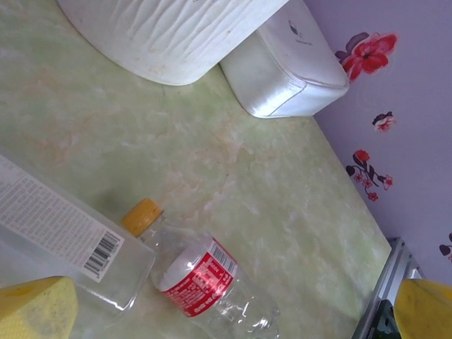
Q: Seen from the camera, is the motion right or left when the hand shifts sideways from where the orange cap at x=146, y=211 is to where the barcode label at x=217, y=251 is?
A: right
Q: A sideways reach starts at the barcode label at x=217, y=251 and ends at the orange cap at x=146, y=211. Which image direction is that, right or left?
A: left
